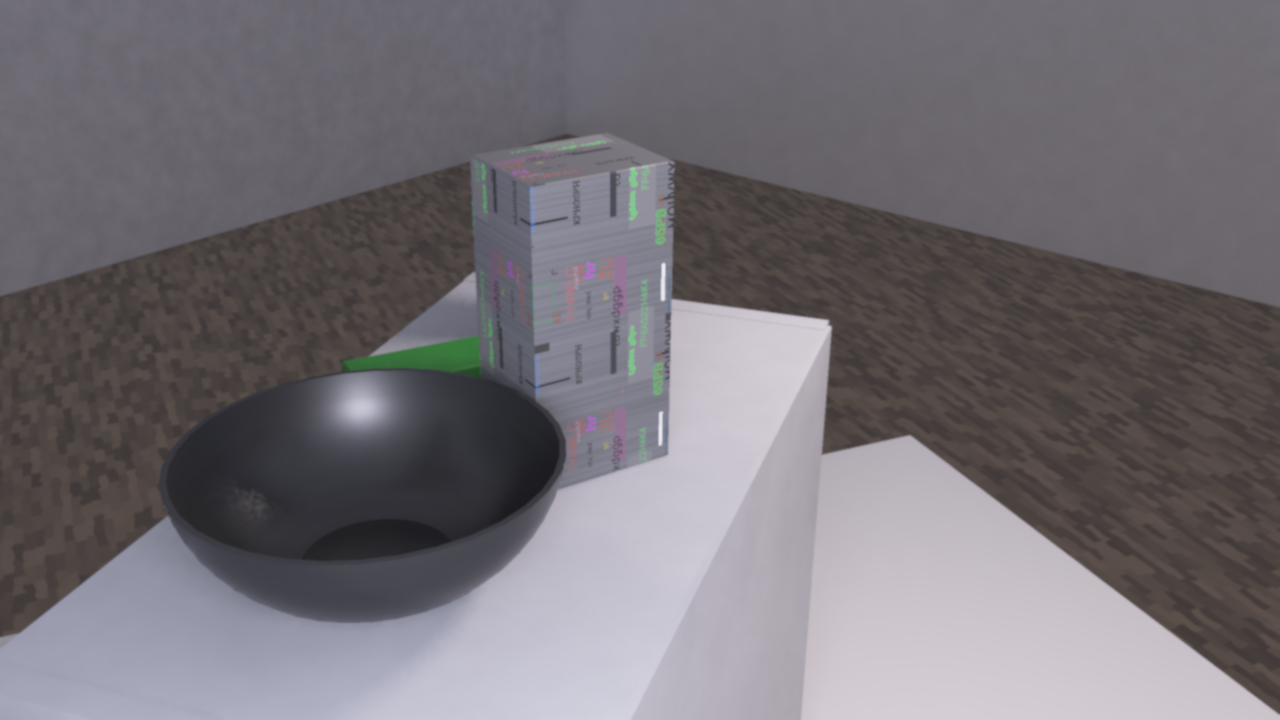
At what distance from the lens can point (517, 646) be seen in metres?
0.55

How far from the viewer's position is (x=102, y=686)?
52.6 cm

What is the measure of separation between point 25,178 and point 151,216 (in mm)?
418

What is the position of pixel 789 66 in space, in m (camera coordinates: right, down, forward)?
(0.529, -1.039, 4.591)

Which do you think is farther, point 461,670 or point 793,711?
point 793,711

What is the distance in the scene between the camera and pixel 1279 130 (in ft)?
11.85

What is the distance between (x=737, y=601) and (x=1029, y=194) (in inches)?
146.74

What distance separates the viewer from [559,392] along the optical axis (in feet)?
2.12

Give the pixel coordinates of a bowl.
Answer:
(364, 490)

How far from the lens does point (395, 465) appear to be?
2.145 feet

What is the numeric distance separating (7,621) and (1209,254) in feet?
10.83

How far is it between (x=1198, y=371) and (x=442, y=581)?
3225mm

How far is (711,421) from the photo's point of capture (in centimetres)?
73.9

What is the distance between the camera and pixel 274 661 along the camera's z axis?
0.54 meters

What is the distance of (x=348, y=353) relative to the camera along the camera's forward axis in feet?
11.21

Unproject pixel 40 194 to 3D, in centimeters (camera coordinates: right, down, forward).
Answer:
(-173.7, -48.0, 375.8)

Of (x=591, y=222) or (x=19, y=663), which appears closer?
(x=19, y=663)

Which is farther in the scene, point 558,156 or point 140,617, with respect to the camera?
point 558,156
